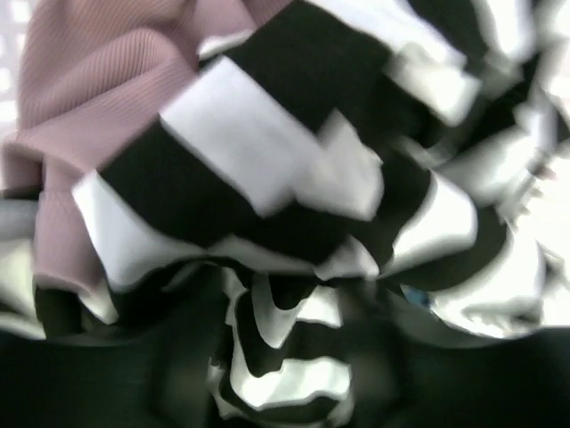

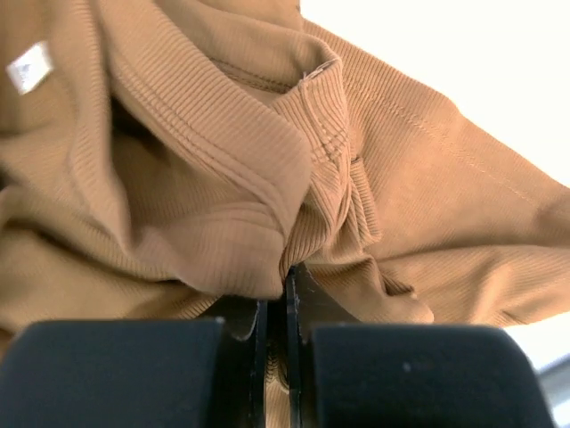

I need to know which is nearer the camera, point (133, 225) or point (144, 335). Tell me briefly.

Point (144, 335), I think.

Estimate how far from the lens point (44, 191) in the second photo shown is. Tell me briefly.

12.1 centimeters.

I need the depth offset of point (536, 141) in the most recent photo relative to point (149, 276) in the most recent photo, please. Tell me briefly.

The gap is 4.4 centimeters.

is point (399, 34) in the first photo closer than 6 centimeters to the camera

no

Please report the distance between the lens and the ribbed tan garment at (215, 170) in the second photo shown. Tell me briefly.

Estimated at 10.6 centimeters.

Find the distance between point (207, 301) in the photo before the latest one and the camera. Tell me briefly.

Depth: 10.0 centimeters.

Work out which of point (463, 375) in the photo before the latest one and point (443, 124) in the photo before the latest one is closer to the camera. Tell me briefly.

Closer: point (463, 375) in the photo before the latest one

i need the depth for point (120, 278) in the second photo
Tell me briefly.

It's 12.6 centimeters away.

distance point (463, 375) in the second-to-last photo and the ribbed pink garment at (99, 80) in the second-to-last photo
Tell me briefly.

13.7 centimeters or so.

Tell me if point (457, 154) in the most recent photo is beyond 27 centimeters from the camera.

no

